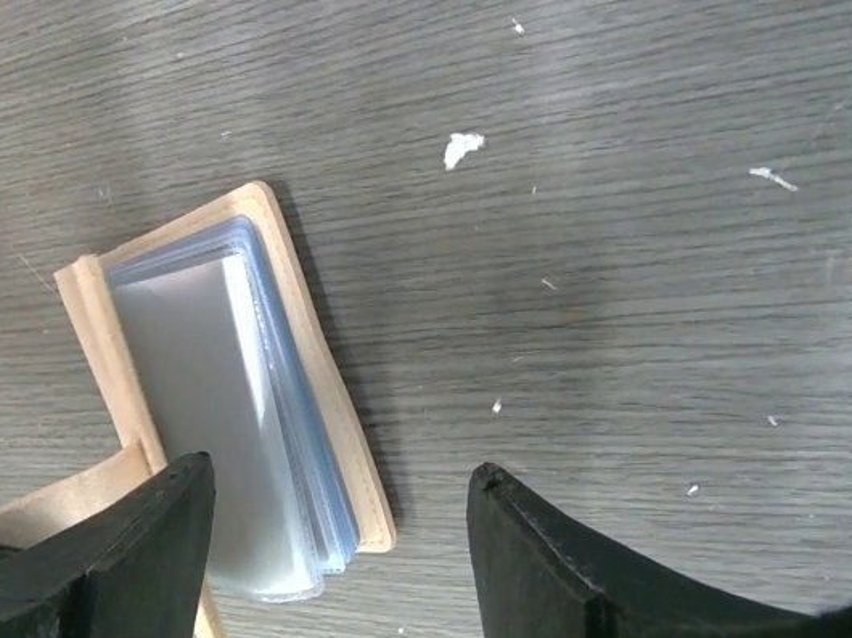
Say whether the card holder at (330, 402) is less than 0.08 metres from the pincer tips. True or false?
true
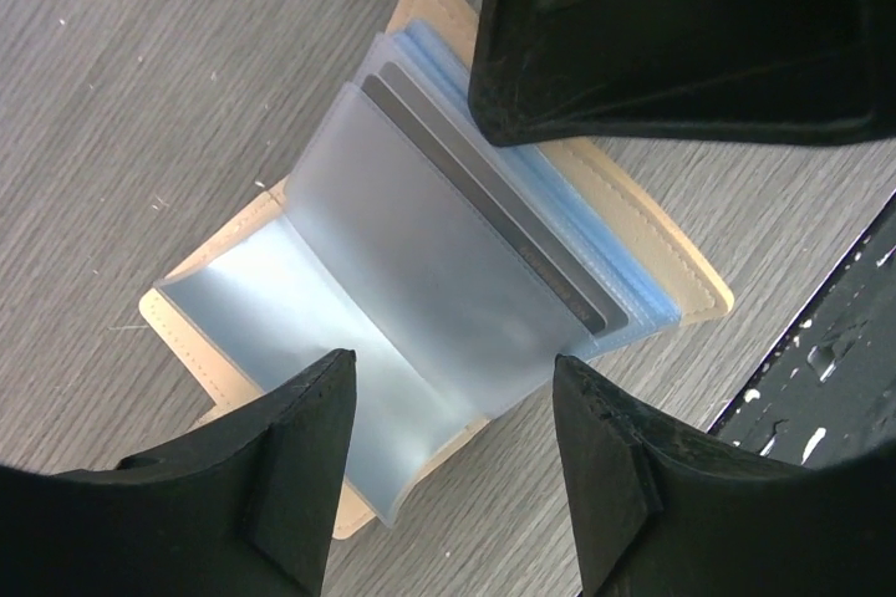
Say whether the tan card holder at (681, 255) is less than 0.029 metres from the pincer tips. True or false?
false
